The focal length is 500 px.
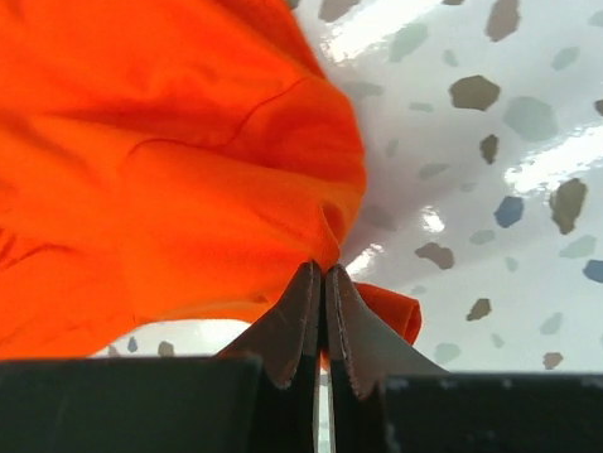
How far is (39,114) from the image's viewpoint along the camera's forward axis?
0.276 metres

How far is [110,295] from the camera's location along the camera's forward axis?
28.9 centimetres

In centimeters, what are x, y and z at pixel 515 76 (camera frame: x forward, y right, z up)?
(21.0, 9.4, 6.6)

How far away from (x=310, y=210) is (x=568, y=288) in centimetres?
13.9

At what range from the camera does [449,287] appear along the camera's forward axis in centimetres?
24.9

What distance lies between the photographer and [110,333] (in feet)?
0.988

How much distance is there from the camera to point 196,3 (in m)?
0.235

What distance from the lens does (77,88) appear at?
0.876ft

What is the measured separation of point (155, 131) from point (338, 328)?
19.6 centimetres

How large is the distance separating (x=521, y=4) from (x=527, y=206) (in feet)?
0.291

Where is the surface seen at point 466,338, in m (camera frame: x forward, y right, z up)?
(0.255, 0.086, -0.058)

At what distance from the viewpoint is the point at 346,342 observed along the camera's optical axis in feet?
0.286

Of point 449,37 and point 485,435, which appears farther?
point 449,37

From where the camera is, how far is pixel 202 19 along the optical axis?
0.237 m

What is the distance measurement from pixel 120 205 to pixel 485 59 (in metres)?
0.185

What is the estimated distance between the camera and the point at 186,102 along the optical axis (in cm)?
25.2

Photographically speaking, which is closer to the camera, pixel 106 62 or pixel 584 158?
pixel 584 158

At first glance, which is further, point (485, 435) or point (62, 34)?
point (62, 34)

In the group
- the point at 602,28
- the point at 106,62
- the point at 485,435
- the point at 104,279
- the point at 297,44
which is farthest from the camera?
the point at 104,279

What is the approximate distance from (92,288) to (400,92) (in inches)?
7.97

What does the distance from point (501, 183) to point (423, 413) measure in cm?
21.5

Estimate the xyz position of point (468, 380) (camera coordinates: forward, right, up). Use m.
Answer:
(0.033, 0.011, -0.010)

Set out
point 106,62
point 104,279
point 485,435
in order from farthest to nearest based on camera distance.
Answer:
1. point 104,279
2. point 106,62
3. point 485,435
